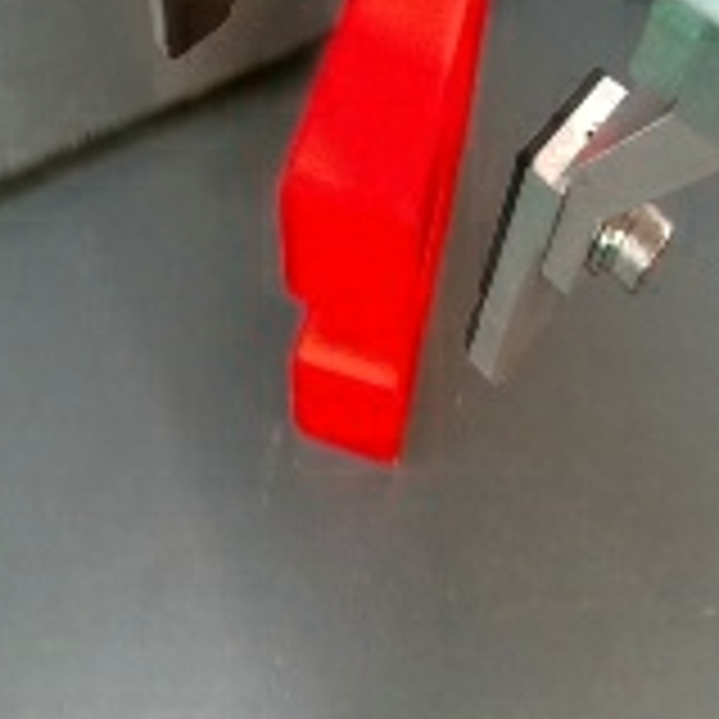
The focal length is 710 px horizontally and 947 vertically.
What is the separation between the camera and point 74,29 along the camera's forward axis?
191 mm

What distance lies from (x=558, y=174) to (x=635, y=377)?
0.080 metres

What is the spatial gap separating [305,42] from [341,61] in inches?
3.75

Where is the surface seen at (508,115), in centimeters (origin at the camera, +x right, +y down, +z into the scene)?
(4.5, -5.6, 21.7)

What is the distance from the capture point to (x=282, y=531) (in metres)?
0.157

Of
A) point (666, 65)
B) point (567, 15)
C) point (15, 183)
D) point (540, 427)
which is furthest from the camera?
point (567, 15)

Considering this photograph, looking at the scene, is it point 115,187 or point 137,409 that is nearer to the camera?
point 137,409

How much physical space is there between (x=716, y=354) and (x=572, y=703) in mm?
77

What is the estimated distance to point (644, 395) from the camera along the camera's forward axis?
6.93 inches

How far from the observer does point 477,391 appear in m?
0.175

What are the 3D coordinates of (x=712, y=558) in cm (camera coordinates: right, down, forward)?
(7.4, 3.1, 15.9)

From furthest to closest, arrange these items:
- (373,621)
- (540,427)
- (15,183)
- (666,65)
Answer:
1. (15,183)
2. (540,427)
3. (373,621)
4. (666,65)

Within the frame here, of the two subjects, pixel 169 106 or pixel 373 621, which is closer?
pixel 373 621

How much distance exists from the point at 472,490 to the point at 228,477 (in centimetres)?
5.5

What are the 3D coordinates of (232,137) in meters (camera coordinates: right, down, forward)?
(-0.038, -0.050, 0.210)

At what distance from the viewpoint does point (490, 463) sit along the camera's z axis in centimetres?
16.7

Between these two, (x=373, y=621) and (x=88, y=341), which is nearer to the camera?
(x=373, y=621)

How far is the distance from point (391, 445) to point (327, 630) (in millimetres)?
33

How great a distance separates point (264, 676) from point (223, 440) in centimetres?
4.2

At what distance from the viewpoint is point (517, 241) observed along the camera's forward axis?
12.1 centimetres

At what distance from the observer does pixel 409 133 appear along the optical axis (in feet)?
0.399

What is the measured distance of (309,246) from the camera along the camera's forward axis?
12.3cm

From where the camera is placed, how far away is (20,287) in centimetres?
18.3
